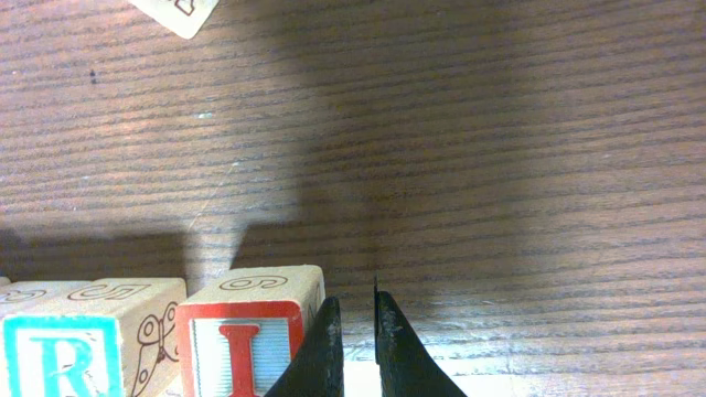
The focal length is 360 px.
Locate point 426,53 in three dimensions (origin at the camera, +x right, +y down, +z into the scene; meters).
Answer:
(0.022, -0.041, 0.102)

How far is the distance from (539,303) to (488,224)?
0.028m

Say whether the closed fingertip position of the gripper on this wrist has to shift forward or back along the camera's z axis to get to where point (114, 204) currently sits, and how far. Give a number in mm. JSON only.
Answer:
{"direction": "forward", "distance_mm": 18}

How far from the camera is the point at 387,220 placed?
0.105 metres

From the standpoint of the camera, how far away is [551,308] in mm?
103

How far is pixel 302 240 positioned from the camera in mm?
108

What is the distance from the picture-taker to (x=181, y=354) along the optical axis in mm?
86

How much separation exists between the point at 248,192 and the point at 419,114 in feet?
0.183

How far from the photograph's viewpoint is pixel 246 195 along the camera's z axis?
109mm

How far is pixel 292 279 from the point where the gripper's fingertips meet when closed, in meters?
0.020

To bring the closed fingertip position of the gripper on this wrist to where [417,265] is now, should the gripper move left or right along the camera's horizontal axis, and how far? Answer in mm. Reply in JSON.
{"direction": "right", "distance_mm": 20}

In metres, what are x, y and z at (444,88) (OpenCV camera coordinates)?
(0.027, -0.031, 0.102)

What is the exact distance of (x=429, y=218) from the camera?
0.104 metres

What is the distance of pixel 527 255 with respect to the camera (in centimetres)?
10.3

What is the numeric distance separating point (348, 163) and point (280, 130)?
2.2 centimetres

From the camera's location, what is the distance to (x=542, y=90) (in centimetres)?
10.0

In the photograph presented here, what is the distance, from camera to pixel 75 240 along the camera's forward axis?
114 millimetres

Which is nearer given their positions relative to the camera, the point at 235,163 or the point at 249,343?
the point at 249,343

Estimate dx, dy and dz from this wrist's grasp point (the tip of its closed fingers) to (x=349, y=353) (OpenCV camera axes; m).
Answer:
(0.000, 0.013, 0.014)

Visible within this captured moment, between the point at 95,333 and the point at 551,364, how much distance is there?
0.400 feet

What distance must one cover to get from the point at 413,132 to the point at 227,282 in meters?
0.067

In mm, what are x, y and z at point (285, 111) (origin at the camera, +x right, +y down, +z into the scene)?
(-19, -25, 106)

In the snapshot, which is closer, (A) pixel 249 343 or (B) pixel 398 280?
(A) pixel 249 343

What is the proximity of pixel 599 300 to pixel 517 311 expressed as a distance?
0.023m
